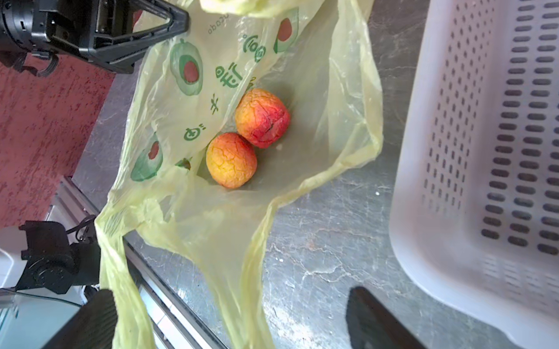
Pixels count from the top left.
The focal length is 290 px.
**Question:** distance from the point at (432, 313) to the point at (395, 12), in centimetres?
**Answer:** 28.9 centimetres

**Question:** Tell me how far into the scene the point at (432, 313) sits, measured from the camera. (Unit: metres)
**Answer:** 0.288 metres

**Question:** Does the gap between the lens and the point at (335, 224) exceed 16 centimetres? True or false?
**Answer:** True

